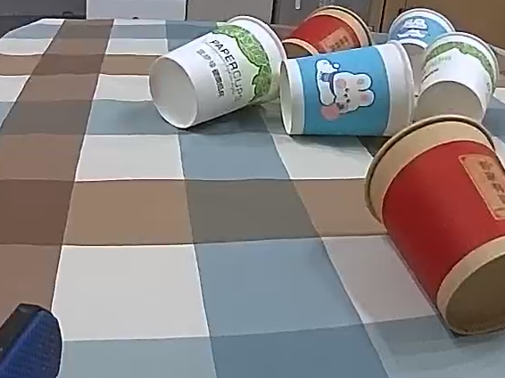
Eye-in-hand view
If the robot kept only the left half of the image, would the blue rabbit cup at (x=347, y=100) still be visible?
no

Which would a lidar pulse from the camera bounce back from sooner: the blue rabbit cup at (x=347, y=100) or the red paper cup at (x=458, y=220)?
the red paper cup

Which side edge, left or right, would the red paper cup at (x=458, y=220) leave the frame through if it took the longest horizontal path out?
left

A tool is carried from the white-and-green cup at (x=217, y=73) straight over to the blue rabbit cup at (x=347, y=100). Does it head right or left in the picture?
right

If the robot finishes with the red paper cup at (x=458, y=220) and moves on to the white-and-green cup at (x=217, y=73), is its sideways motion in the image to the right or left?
left

